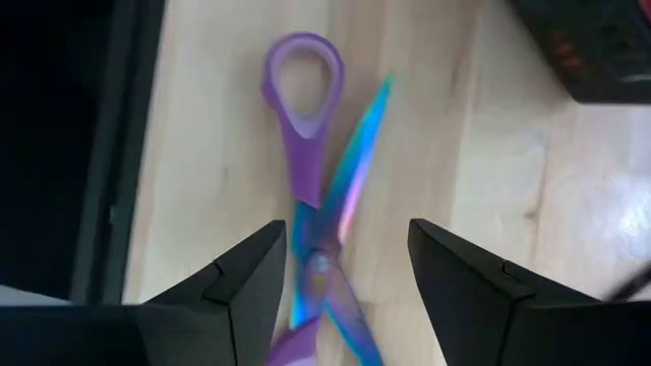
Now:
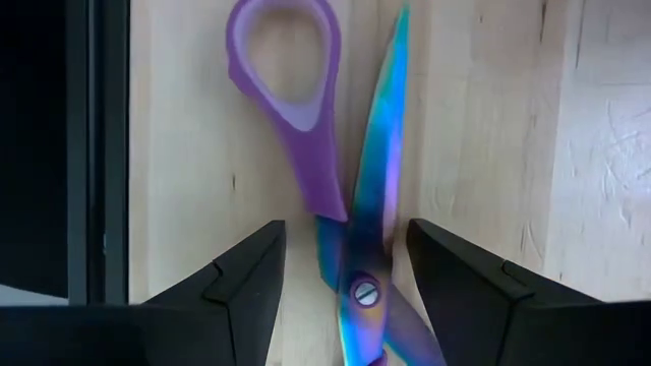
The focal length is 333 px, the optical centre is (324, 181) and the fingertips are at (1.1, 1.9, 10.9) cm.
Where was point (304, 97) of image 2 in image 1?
[309, 116]
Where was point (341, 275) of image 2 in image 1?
[304, 249]
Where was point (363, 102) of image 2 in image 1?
[342, 129]
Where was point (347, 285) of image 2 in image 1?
[306, 258]
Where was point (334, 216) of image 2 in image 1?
[311, 203]
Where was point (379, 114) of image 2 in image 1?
[360, 138]
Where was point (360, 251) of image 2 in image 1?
[321, 233]
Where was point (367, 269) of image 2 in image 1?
[324, 246]
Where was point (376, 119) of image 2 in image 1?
[357, 141]
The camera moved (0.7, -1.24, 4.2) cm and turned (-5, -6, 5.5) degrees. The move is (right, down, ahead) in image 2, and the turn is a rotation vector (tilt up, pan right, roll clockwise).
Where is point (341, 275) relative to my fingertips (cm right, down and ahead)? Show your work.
Match in image 1: (304, 249)
Lens distortion: small
With the camera's turn undone = (304, 249) rotated by (5, 6, -5.5) degrees = (344, 219)
Shift in y = 219 - 275 = -56 px
Pixels from centre = 219 - 181 = 38 px
Depth = (focal length × move down - pixels from centre × move ahead) / shift = (333 × (-1.24) - 38 × 4.2) / (-56) = (-412.92 - 159.6) / (-56) = -572.52 / (-56) = 10.2 cm
Right of the camera = (x - centre x) × depth / focal length = (341 - 324) × 10.2 / 333 = 0.5 cm
Down from the camera = (y - centre y) × depth / focal length = (275 - 181) × 10.2 / 333 = 2.9 cm
Offset = (right, down, depth) - fingertips = (0.5, 2.9, 10.2) - (1.1, 1.9, 10.9) = (-0.6, 1.0, -0.7) cm
If I closed now, would that point be between the fingertips? yes
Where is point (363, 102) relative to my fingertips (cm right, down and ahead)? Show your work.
Match in image 1: (342, 129)
Lens distortion: small
With the camera's turn undone = (342, 129) rotated by (5, 6, -5.5) degrees = (371, 95)
Shift in x = 371 - 363 = 8 px, too small to triangulate
Estimated depth ≈ 10.4 cm
Right of the camera = (x - centre x) × depth / focal length = (363 - 324) × 10.4 / 333 = 1.2 cm
Down from the camera = (y - centre y) × depth / focal length = (102 - 181) × 10.4 / 333 = -2.5 cm
Offset = (right, down, depth) - fingertips = (1.2, -2.5, 10.4) - (1.1, 1.9, 10.9) = (0.1, -4.4, -0.5) cm
If I closed now, would that point be between the fingertips? no
